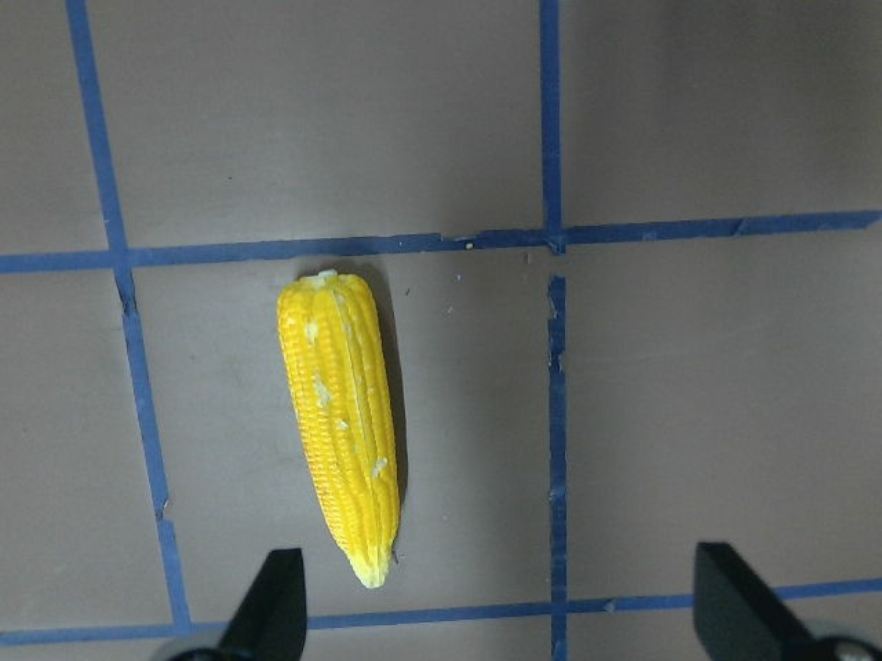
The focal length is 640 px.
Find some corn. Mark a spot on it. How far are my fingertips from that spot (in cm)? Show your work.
Where the fingertips would meet: pixel (494, 561), depth ≈ 16.0 cm
Corn: pixel (328, 329), depth ≈ 31.1 cm
Ahead = object depth - fingertip depth = 31.1 - 16.0 = 15.1 cm
Right of the fingertips ≈ -7.0 cm
Down from the fingertips ≈ -5.8 cm
Straight-line distance = √(ahead² + right² + down²) = √(15.1² + (-7.0)² + (-5.8)²) = 17.6 cm
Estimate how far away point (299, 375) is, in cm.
31.9
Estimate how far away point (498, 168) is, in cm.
34.0
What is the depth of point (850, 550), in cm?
40.9
